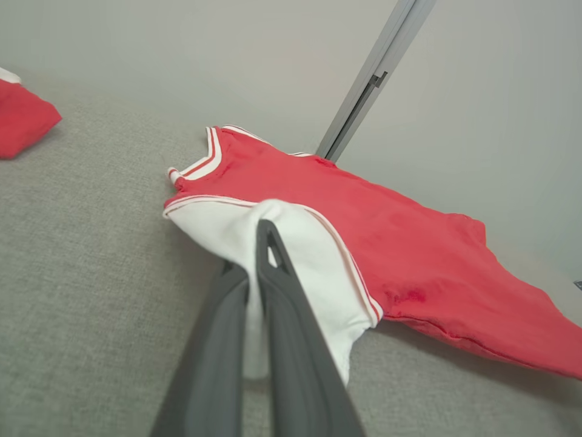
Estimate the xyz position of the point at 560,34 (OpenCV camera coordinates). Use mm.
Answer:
(556, -379, 625)

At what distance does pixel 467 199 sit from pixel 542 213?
0.244 metres

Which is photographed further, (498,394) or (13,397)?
(498,394)

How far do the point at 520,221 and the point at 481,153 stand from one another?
29.1 centimetres

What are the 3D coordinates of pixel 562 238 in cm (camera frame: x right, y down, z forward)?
(83.7, 6.2, 97.2)

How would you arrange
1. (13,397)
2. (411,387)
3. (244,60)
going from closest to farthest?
(13,397) < (411,387) < (244,60)

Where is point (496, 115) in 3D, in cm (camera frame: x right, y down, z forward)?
(47.8, -24.1, 72.2)

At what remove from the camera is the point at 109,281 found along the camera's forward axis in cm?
16.3

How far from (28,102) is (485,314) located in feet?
1.399

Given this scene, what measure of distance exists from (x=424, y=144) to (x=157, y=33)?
2.133 feet

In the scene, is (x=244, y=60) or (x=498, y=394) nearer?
(x=498, y=394)

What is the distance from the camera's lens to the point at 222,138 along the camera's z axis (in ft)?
1.121

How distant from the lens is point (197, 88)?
2.060ft

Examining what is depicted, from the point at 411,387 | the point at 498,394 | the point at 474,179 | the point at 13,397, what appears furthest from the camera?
the point at 474,179

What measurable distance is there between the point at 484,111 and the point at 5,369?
2.910 ft

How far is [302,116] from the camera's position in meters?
0.685

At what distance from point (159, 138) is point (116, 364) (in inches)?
9.27

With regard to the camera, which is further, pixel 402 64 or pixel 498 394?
pixel 402 64

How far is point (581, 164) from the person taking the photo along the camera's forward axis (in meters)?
0.812

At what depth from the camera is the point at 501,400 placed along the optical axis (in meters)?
0.233

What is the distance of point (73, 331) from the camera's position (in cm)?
13.8

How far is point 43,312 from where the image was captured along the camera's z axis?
13.7cm

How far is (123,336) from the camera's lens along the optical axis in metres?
0.147
